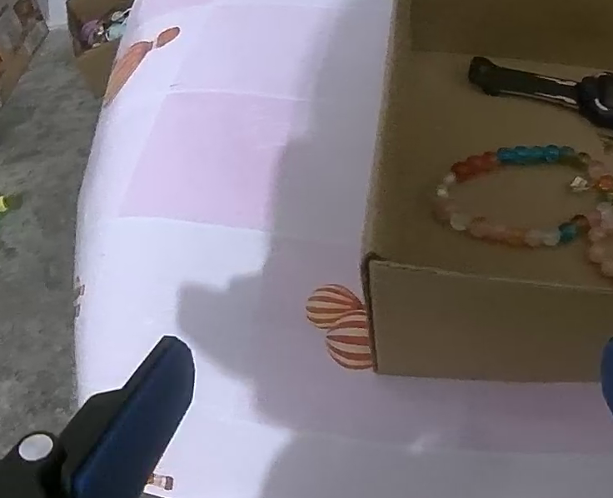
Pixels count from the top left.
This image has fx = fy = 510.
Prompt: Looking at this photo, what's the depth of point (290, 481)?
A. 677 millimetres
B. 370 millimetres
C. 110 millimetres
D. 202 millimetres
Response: D

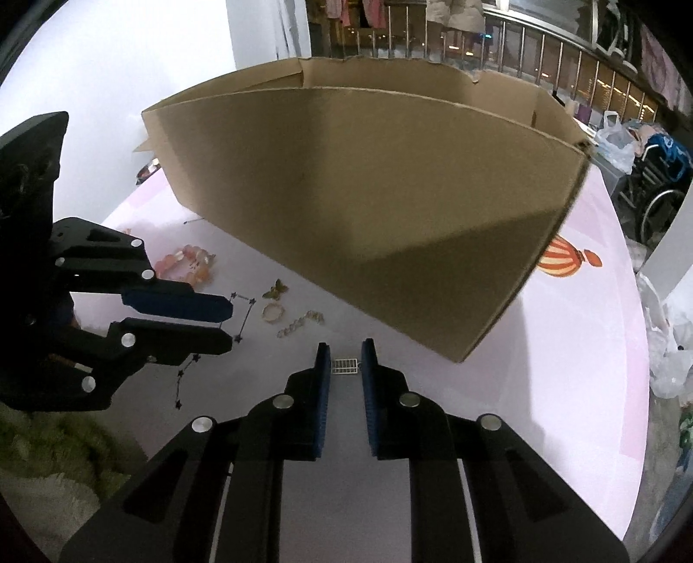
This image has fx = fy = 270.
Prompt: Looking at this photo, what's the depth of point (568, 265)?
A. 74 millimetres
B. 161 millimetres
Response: B

